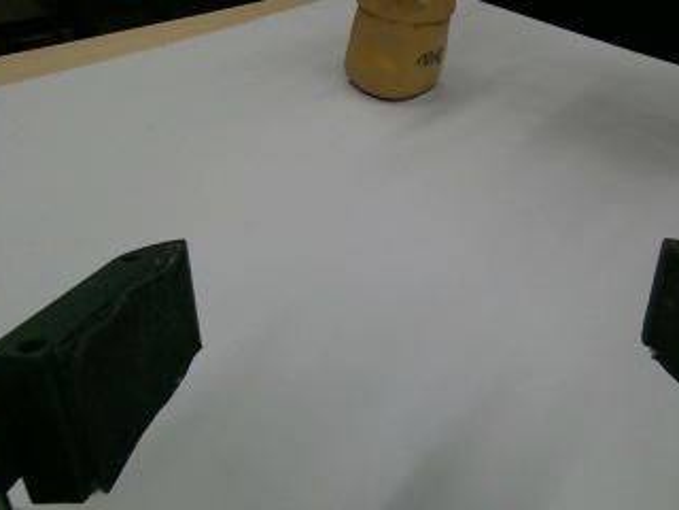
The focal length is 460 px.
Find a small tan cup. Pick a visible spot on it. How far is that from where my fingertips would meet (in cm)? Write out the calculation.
Where the fingertips would meet: pixel (427, 285), depth ~ 11.4 cm
Small tan cup: pixel (399, 30), depth ~ 33.3 cm
Ahead = object depth - fingertip depth = 33.3 - 11.4 = 21.9 cm
Right of the fingertips ~ -0.1 cm
Down from the fingertips ~ -17.0 cm
Total distance = sqrt(ahead**2 + right**2 + down**2) = sqrt(21.9**2 + (-0.1)**2 + (-17.0)**2) = 27.7 cm
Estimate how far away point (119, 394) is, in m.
0.068
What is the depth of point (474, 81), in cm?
41.4
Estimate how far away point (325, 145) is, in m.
0.308
